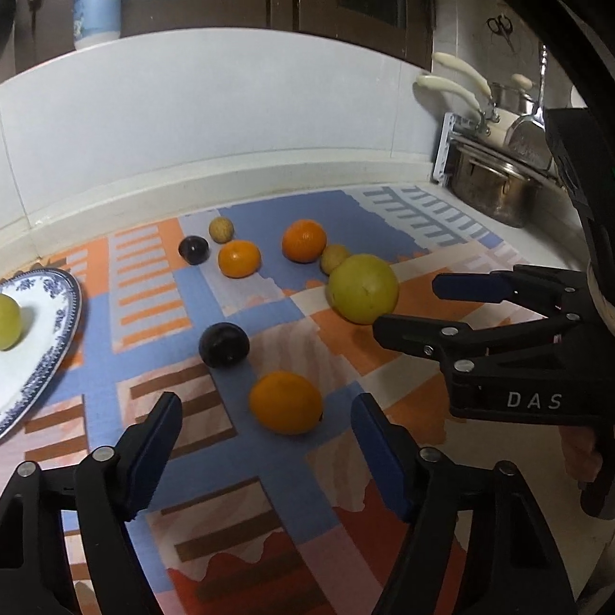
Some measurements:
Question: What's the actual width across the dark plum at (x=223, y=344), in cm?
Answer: Around 3.1 cm.

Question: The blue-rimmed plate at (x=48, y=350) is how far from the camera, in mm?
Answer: Around 174 mm.

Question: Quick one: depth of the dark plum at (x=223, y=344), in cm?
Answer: Around 16.6 cm.

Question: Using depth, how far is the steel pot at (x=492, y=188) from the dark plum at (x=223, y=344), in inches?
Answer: Around 21.3 in.

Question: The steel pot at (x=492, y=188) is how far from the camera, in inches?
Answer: Around 14.4 in.

